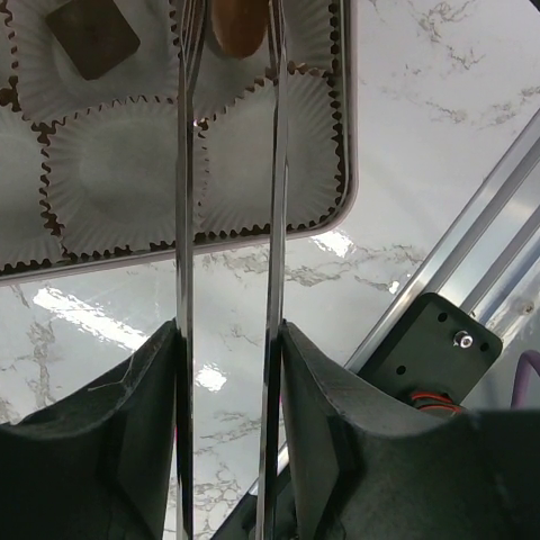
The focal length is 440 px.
1. In a sideways sweep starting at the far right edge of the camera view, does the gripper line up with the chocolate near [92, 30] before or after its current spot?
After.
2. Starting at the middle of the photo, does the path to the chocolate near [92, 30] head towards or away from the left border?
Towards.
